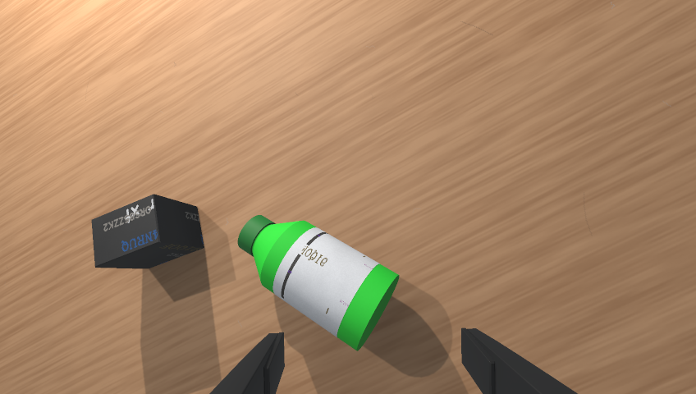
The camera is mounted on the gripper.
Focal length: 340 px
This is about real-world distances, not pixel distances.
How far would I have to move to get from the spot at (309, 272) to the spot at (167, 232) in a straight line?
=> Approximately 129mm.
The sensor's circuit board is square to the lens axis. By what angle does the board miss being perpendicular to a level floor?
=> Approximately 71 deg.
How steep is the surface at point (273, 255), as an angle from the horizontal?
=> Approximately 2 deg.
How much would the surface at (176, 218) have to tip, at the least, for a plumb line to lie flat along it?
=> Approximately 0 deg.
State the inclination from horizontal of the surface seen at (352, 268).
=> Approximately 40 deg.
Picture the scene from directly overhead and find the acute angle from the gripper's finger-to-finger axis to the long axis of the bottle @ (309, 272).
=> Approximately 31 deg.
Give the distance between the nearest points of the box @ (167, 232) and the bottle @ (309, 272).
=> Approximately 55mm.
